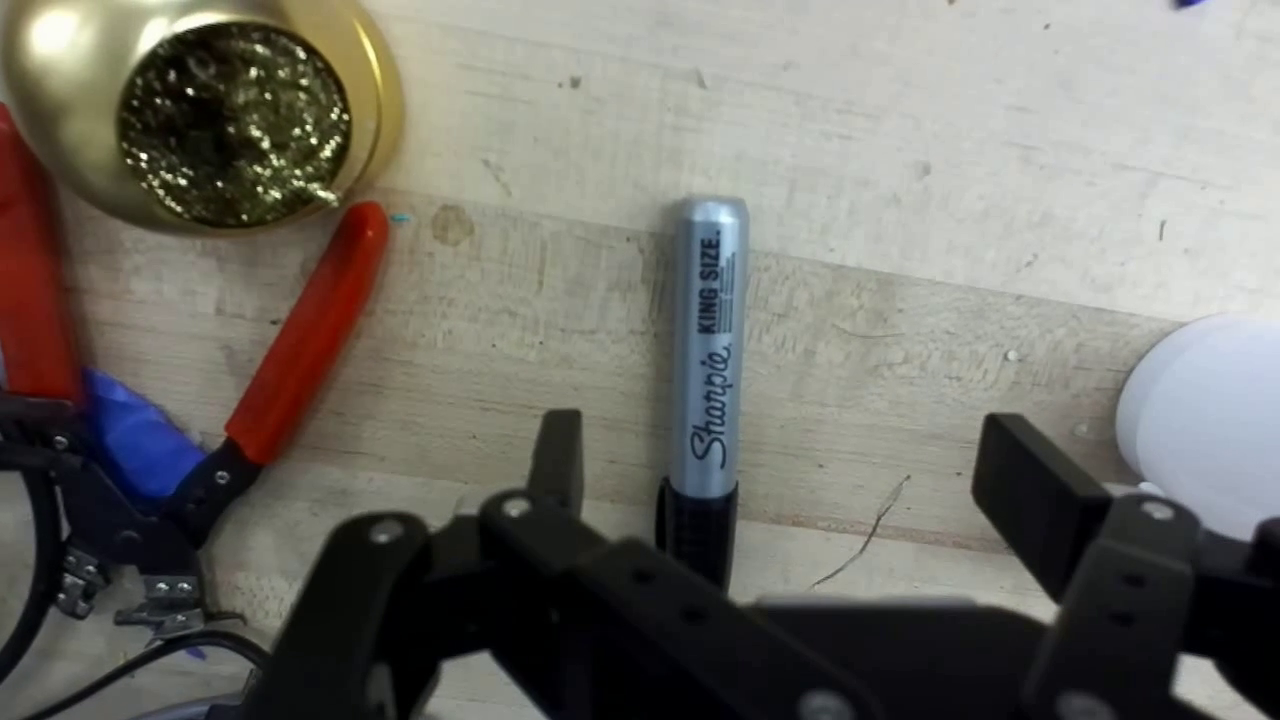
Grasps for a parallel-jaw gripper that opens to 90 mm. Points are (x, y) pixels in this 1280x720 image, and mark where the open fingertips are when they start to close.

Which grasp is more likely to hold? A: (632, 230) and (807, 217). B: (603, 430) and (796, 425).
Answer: B

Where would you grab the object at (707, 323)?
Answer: [[637, 393], [769, 391]]

